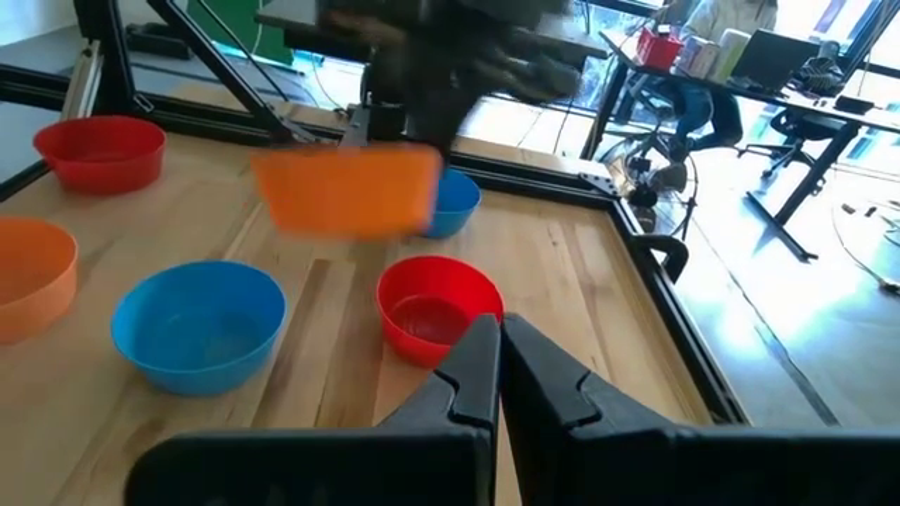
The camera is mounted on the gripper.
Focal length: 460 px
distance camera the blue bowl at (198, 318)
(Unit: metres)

0.399 m

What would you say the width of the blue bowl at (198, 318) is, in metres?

0.119 m

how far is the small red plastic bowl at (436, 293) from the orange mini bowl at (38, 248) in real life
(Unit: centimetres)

35.1 cm

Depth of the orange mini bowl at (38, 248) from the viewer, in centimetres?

38.7 cm

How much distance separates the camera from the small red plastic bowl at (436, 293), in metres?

0.478 m

